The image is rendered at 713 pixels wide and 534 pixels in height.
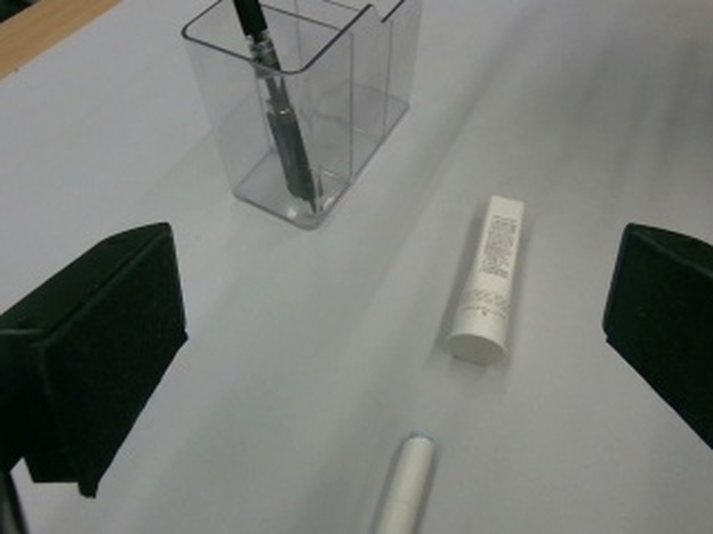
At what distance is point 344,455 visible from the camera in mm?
208

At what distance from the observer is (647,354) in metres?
0.084

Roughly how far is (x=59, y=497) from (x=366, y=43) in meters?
0.239

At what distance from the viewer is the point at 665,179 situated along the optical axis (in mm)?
290

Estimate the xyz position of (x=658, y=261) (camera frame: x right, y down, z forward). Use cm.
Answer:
(5.1, -0.1, 8.1)

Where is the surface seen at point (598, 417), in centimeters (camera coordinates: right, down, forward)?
(10.8, 6.7, 21.5)

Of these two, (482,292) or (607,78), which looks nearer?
(482,292)

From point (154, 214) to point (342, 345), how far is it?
0.452 ft

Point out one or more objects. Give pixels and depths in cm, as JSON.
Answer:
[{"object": "tube", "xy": [486, 277], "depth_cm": 22.8}]

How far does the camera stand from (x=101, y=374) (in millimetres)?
69

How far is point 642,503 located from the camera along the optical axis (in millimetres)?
196

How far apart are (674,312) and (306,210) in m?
0.204

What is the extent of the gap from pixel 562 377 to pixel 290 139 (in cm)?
16.7

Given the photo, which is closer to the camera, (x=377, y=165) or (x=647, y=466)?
(x=647, y=466)

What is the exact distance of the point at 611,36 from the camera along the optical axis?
0.368 m

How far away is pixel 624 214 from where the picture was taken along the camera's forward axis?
0.276m

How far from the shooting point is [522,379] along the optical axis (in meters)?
0.225

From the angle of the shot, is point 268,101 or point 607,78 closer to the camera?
point 268,101
